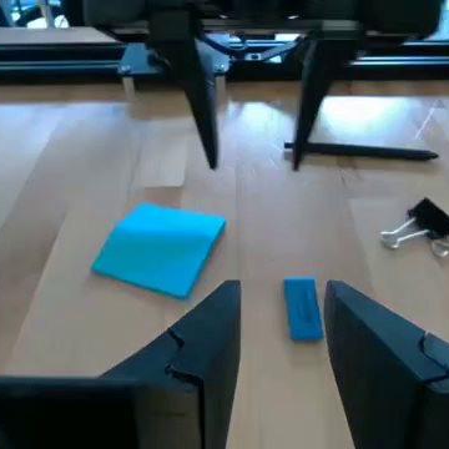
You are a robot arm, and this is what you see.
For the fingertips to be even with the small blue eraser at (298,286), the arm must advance 15 centimeters.
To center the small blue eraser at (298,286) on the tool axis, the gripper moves 2 centimeters to the right and 7 centimeters down.
